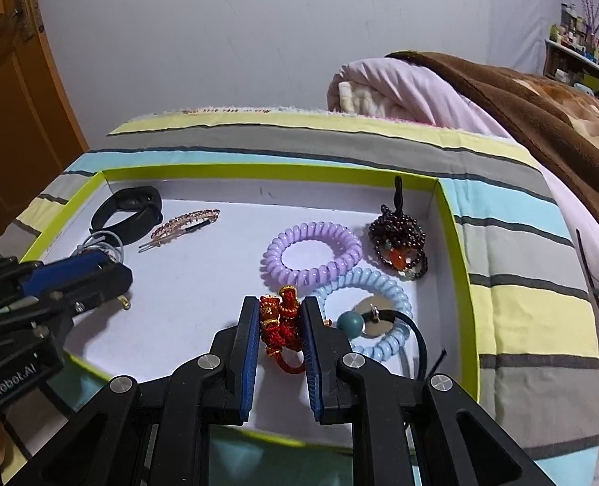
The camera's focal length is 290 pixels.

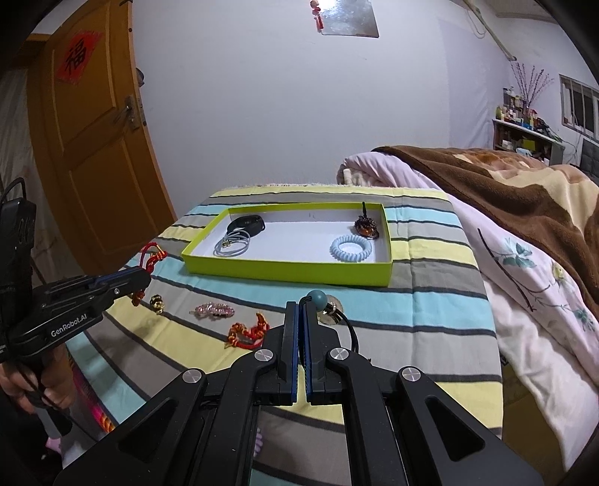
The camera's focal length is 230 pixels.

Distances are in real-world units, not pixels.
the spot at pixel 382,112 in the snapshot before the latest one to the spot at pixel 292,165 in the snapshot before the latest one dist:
37.8 cm
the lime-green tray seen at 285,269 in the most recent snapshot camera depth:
26.2 cm
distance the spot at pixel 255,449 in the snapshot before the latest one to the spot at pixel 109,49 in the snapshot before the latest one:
132.8 cm
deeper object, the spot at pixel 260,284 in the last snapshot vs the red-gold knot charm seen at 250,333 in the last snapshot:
The spot at pixel 260,284 in the last snapshot
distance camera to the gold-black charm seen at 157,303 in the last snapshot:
26.3 cm
